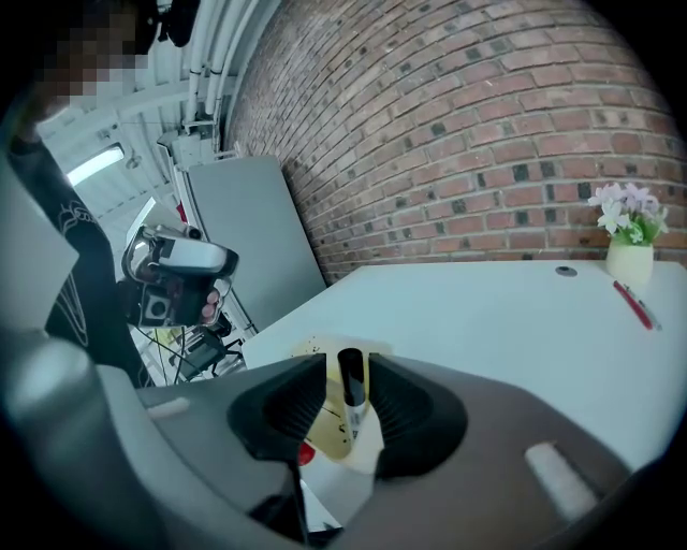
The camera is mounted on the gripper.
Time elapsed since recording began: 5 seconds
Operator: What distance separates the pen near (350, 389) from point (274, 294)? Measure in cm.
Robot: 78.5 centimetres
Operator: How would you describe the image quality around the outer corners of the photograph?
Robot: The corners are darkened to black, as is typical of a fisheye lens.
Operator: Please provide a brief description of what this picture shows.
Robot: A fisheye view past a gripper with black fingers shows a white table with a pot of flowers beside a brick wall, while a person stands at the left holding a device.
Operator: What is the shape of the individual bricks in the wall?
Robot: Rectangular
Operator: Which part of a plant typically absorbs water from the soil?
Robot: The roots typically absorb water from the soil.
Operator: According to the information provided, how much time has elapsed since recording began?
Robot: 5 seconds
